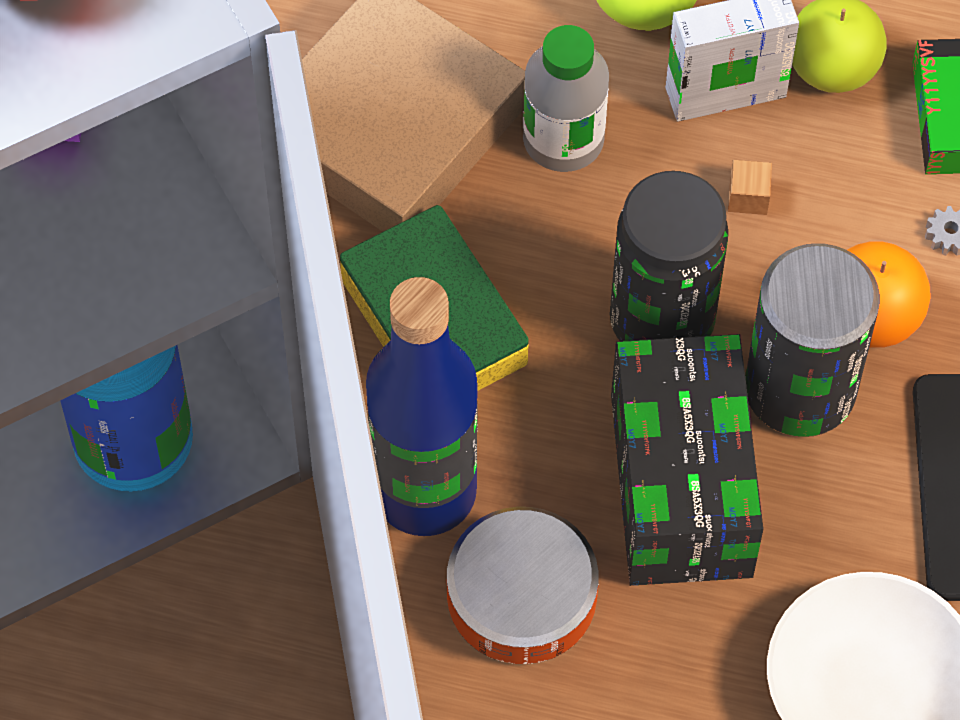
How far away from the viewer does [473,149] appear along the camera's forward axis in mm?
1887

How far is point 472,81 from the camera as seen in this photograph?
189.1 centimetres

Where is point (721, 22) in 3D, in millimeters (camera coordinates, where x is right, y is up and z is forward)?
(143, 199, 1851)

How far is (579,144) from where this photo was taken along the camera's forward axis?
187.9 centimetres

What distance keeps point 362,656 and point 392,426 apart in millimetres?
268

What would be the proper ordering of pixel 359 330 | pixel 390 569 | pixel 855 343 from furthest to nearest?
pixel 359 330, pixel 855 343, pixel 390 569

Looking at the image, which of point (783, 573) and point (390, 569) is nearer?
point (390, 569)

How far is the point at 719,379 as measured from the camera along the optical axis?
1763 millimetres

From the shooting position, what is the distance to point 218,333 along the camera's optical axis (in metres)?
1.838

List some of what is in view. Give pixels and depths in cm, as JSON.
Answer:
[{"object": "can", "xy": [522, 585], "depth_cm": 174.6}, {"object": "gear", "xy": [940, 233], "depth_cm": 187.7}]

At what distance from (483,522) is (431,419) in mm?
116

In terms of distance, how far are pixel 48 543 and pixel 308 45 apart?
0.370 metres

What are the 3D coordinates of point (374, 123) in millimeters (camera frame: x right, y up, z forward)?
(-63, 142, 1878)

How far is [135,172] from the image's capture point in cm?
162.1

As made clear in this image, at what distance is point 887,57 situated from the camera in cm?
194.3

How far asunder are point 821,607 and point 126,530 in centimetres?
39.5

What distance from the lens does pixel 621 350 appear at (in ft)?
5.810

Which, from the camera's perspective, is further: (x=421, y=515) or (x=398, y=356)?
(x=421, y=515)
